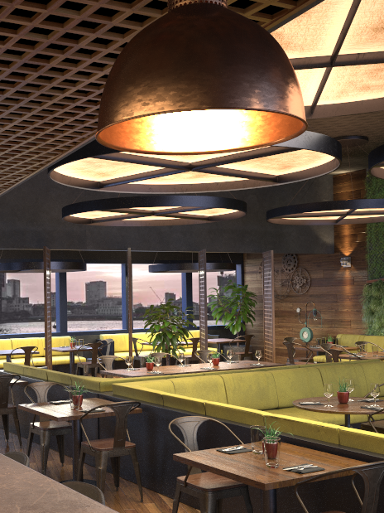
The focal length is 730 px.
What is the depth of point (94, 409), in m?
6.83
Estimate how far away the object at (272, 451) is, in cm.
453.0
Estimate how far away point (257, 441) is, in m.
4.87
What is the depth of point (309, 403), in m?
7.05
